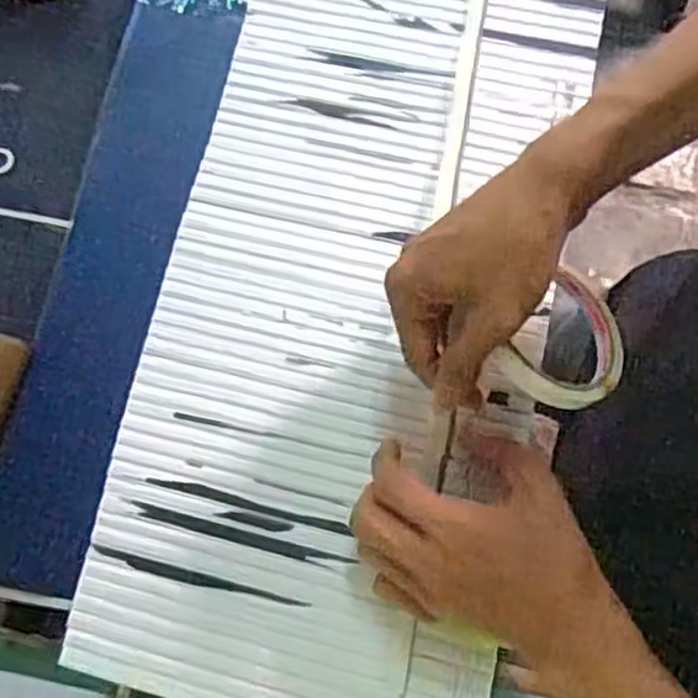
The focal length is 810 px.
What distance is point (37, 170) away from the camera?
0.707 meters

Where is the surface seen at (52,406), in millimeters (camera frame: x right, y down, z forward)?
(-232, 44, 644)

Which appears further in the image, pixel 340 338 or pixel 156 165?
pixel 156 165

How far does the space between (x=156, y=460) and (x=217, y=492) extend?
0.040 meters

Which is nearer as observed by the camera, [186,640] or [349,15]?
[186,640]

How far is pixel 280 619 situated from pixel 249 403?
0.394ft

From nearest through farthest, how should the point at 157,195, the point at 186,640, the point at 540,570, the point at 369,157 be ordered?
the point at 540,570
the point at 186,640
the point at 369,157
the point at 157,195

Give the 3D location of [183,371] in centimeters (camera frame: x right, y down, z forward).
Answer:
(-9.7, 1.3, 48.0)

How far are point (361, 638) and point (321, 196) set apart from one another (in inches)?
10.20

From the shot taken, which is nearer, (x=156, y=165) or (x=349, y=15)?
(x=349, y=15)

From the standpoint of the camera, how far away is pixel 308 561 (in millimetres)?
453

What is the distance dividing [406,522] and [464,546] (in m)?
0.031

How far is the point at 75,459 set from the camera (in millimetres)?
644

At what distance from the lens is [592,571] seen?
40.5cm

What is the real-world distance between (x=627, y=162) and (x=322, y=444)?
8.80 inches

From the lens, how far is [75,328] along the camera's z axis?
656 mm

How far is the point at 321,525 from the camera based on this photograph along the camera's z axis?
456 millimetres

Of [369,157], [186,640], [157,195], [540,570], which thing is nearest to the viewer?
[540,570]

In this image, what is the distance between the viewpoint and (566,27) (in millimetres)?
525

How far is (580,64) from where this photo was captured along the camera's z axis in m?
0.516

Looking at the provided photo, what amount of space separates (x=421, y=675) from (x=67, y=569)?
316 mm

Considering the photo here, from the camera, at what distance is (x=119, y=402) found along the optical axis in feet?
2.147

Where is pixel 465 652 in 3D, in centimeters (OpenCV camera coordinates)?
(6.3, 16.3, 43.9)
